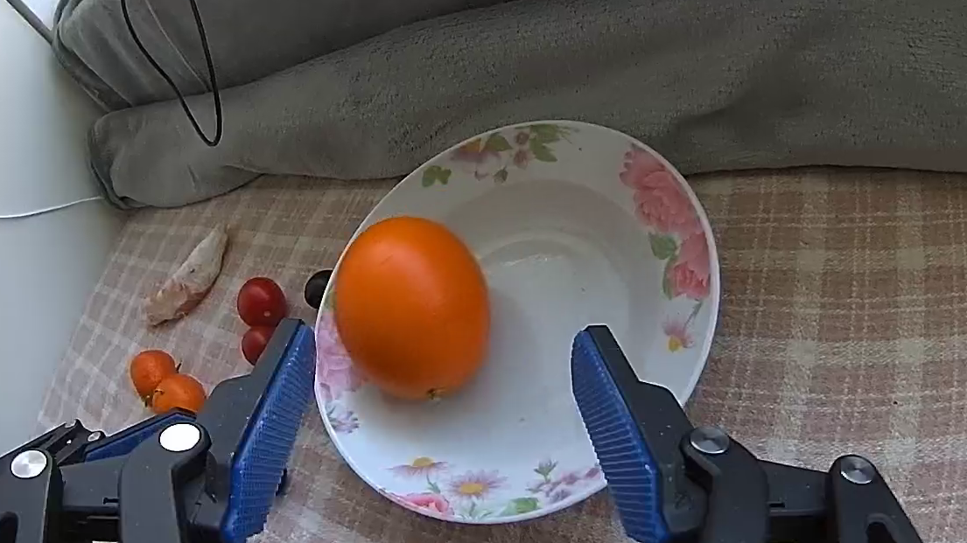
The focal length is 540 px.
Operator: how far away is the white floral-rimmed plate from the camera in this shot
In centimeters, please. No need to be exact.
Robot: Depth: 23cm.
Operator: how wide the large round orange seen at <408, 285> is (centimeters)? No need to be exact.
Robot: 6cm, roughly.
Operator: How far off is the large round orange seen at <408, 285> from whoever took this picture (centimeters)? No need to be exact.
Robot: Approximately 20cm.
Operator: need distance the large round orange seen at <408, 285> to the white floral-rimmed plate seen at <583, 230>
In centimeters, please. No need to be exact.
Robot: The distance is about 8cm.
